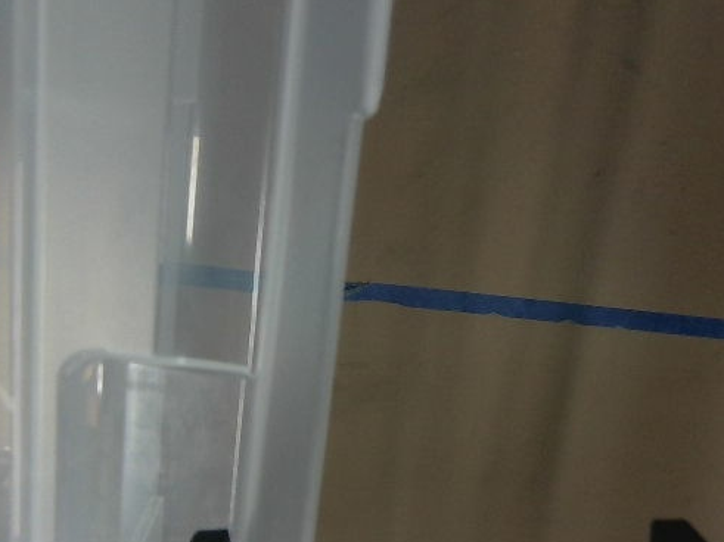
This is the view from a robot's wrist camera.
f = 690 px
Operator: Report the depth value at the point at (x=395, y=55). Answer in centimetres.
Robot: 30.1
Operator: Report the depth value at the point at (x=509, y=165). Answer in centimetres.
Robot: 31.0
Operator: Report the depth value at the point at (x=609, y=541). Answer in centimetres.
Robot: 34.8
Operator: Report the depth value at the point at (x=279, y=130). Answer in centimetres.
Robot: 30.7
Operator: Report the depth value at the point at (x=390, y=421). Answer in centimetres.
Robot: 33.6
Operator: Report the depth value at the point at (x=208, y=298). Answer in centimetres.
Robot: 32.2
